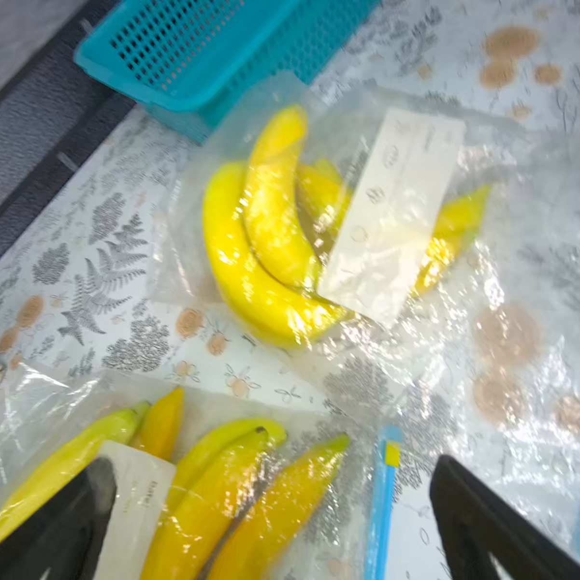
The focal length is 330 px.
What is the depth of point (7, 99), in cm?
41.8
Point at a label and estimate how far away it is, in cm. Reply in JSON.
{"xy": [386, 232], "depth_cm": 20.5}
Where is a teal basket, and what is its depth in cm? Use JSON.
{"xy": [183, 55], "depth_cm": 46.6}
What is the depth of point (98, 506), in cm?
8.7
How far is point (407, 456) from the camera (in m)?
0.216
